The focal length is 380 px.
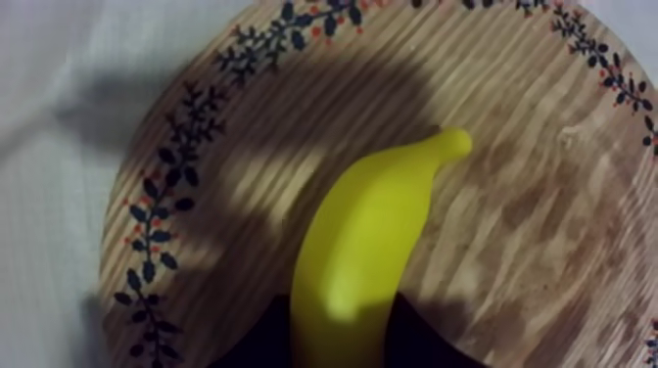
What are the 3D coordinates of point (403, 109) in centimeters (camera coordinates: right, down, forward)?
(3.1, -3.2, 15.3)

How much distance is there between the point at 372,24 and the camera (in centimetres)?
14.9

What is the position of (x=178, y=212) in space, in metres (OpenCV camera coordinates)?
(-0.062, 0.010, 0.148)

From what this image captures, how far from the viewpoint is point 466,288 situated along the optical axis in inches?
6.26

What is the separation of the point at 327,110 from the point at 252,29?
4.7 cm

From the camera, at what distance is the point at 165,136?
146 millimetres

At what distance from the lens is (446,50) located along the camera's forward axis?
0.499 feet

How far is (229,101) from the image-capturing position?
14.8 cm

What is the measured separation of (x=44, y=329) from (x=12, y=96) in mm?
127

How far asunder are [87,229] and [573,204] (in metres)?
0.24

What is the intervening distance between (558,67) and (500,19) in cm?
3.8

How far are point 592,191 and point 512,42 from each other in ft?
0.28

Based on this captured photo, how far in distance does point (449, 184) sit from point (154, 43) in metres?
0.15

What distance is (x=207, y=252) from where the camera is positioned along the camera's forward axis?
0.491ft

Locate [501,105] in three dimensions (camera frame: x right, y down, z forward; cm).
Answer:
(7.8, -3.7, 15.5)

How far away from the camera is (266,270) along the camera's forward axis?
151 millimetres

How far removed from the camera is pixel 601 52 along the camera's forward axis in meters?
0.15

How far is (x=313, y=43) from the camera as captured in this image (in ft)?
0.49
